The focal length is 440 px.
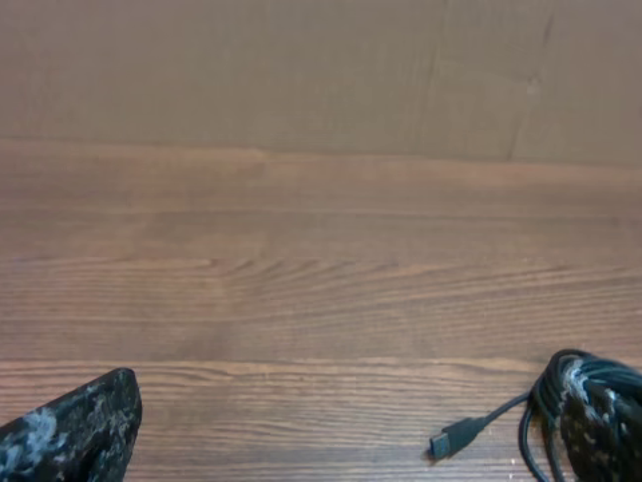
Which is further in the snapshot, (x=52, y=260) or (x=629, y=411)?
(x=52, y=260)

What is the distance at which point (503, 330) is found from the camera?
1.217 feet

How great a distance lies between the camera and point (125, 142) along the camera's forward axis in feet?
2.08

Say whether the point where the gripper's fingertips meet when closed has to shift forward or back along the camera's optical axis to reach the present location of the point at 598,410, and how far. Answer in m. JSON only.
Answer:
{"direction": "back", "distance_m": 0.017}

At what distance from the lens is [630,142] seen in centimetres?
62.7

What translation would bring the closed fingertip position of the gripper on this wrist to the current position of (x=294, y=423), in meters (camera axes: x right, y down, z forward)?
(-0.024, 0.091, 0.204)

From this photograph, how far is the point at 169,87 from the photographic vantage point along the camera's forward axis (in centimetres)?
59.1

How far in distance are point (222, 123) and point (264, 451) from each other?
0.46 meters

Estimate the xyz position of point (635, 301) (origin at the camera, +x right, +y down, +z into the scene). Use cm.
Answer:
(31.0, 6.0, 40.1)

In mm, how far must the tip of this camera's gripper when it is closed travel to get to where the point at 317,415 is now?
227

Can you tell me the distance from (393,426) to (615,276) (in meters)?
0.31

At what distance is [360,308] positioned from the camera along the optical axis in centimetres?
38.9

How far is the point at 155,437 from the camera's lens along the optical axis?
0.29 meters

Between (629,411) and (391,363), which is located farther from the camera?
(391,363)

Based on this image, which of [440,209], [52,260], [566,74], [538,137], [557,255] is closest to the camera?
[52,260]

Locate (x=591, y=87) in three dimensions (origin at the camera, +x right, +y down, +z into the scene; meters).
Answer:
(0.383, -0.217, 0.582)

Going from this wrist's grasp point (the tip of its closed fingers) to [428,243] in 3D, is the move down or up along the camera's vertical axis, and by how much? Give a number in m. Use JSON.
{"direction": "up", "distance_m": 0.032}

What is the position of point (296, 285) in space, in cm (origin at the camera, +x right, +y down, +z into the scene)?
(-2.2, 4.2, 40.9)

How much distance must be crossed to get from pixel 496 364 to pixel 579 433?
27.8 cm

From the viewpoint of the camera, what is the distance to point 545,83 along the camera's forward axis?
58.0cm

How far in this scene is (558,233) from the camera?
1.615 feet

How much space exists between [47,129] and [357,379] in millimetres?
564

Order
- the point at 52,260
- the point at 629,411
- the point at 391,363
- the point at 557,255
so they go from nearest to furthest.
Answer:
the point at 629,411 → the point at 391,363 → the point at 52,260 → the point at 557,255

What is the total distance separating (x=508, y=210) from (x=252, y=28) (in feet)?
1.29

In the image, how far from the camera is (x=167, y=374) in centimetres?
33.0

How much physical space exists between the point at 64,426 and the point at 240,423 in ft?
0.80

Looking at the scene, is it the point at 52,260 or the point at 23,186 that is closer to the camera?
the point at 52,260
